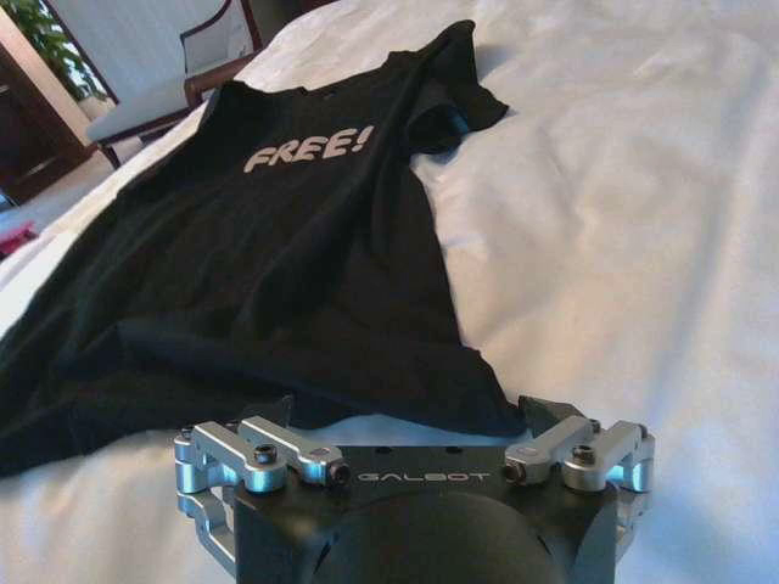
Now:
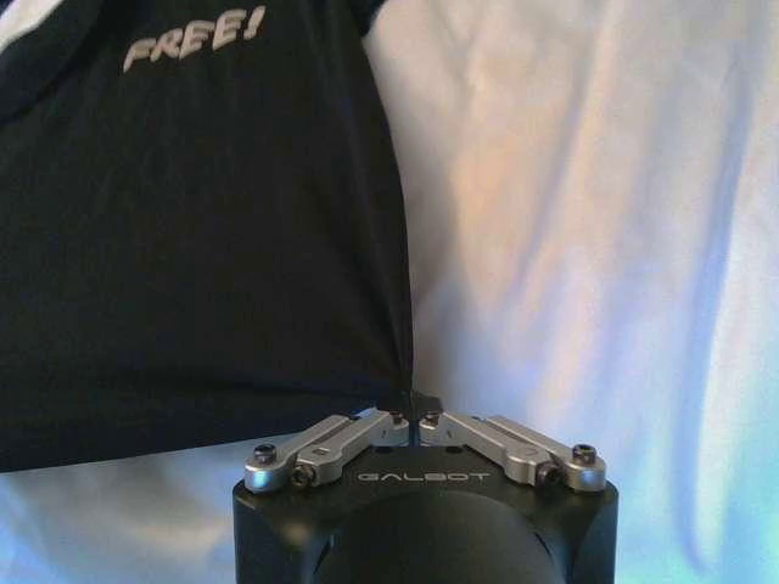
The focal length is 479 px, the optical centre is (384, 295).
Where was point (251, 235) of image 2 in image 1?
[318, 352]
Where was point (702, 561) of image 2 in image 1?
out of view
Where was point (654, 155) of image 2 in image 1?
out of view
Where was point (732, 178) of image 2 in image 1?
out of view
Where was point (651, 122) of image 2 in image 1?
out of view
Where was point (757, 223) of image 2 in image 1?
out of view
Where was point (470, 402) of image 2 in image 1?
out of view
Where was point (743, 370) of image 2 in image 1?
out of view
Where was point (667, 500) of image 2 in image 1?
out of view
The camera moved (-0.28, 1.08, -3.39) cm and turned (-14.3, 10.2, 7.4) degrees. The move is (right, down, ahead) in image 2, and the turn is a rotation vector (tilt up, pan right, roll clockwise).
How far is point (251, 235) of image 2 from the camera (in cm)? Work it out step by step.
Same point in image 1: (318, 352)
Lens distortion: small
Corrected for the turn = (318, 352) rotated by (14.3, -10.2, -7.4) degrees = (228, 246)
Shift in x = 228 − 251 = -23 px
Pixels from centre = 228 − 384 = -156 px
Depth = (focal length × move right − pixels from centre × move ahead) ÷ shift = (479 × (-0.28) − (-156) × (-3.39)) ÷ (-23) = (-134.12 − 528.84) ÷ (-23) = -662.96 ÷ (-23) = 28.8 cm
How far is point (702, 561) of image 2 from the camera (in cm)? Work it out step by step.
Same point in image 1: out of view, so can't triangulate
Depth by eye ≈ 19.2 cm
